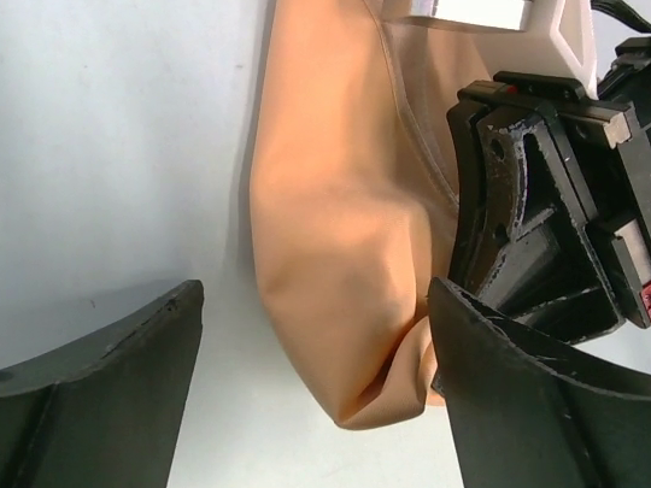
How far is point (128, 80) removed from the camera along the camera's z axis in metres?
0.141

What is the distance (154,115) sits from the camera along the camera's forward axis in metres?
0.146

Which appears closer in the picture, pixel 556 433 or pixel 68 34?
pixel 556 433

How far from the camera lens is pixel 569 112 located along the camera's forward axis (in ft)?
0.503

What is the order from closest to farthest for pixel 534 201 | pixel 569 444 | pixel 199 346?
pixel 569 444 < pixel 199 346 < pixel 534 201

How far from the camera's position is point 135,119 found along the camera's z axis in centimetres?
14.2

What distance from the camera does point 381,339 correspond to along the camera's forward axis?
162mm

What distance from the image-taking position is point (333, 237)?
0.531 ft

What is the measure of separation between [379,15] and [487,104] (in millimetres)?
59

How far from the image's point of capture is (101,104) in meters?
0.136

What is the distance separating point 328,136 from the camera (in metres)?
0.175

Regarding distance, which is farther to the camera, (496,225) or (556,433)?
(496,225)

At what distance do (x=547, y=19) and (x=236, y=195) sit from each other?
113 millimetres

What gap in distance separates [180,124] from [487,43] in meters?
0.111

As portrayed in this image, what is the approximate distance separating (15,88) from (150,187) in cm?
4.3

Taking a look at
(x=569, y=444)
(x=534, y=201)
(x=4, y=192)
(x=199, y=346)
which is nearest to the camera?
(x=569, y=444)

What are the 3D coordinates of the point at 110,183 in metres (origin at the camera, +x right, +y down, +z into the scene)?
(-0.064, -0.018, 0.137)

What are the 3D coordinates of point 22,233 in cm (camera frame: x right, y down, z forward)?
(-8.1, -0.3, 12.4)

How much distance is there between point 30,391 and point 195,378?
0.303ft

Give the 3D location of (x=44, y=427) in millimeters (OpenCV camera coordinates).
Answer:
(-39, 26, 65)

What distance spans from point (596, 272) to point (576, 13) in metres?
0.091

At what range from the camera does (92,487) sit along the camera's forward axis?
8.0 centimetres

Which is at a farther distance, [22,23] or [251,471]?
[251,471]
